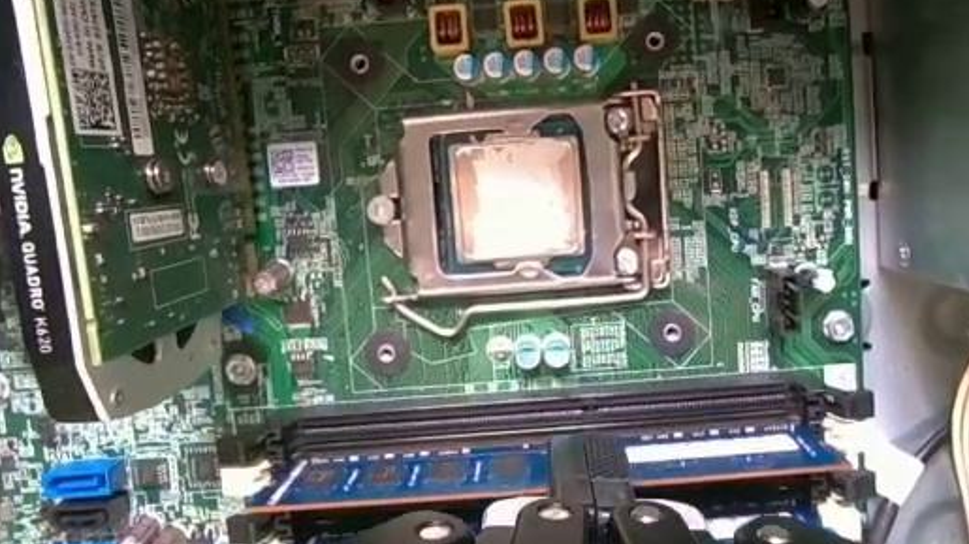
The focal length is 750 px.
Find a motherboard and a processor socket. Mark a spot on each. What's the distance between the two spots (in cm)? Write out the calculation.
Motherboard: pixel (458, 91), depth: about 18.8 cm
Processor socket: pixel (505, 204), depth: about 18.8 cm
Offset in the image plane: about 3.1 cm
Depth offset = 18.8 - 18.8 = 0.0 cm
Distance = sqrt(offset in the image plane^2 + depth offset^2) = sqrt(3.1^2 + 0.0^2) = 3.1 cm
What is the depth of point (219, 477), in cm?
19.9
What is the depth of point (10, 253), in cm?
12.6
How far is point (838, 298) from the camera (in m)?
0.194
